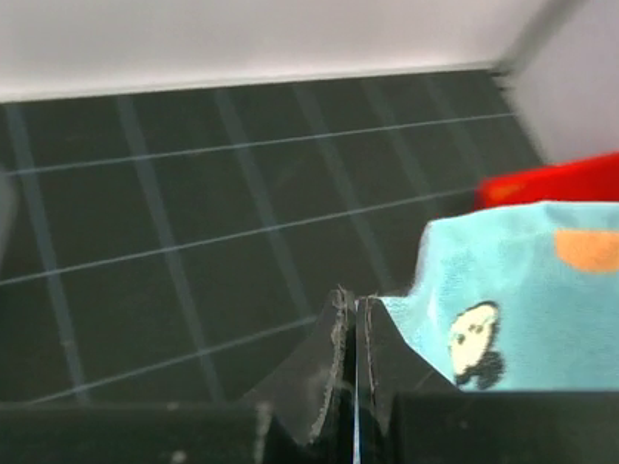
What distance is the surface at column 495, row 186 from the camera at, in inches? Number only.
26.0
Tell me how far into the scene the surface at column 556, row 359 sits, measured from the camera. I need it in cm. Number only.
24.6
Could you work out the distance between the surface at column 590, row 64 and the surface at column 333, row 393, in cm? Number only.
88.3
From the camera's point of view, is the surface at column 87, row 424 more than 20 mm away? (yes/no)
Yes.
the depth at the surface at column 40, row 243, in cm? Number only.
55.0
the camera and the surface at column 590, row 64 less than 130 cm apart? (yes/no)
Yes.
